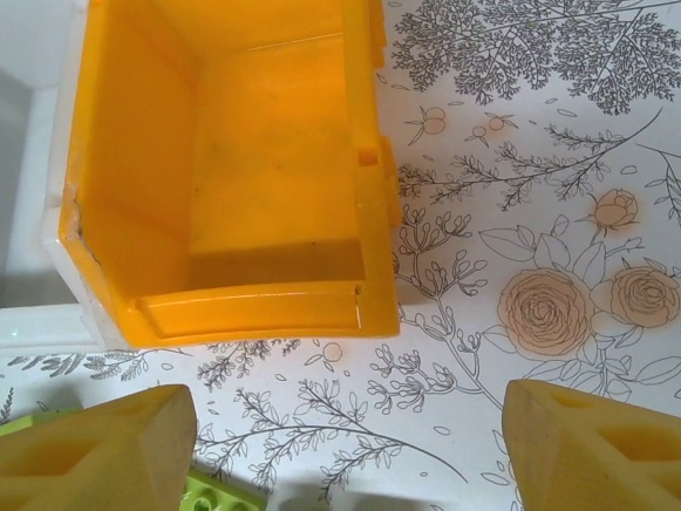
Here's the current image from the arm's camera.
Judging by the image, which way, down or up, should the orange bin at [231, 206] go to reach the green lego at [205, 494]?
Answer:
down
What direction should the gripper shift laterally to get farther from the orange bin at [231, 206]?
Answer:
right
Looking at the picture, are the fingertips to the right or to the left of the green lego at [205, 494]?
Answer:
right
